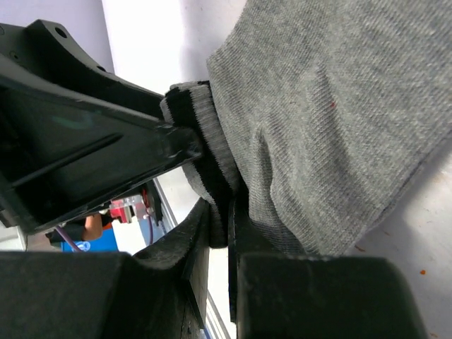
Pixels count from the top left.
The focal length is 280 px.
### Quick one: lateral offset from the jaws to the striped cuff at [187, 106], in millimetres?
left 15 millimetres

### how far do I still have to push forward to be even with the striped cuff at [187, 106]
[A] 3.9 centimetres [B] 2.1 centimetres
[B]

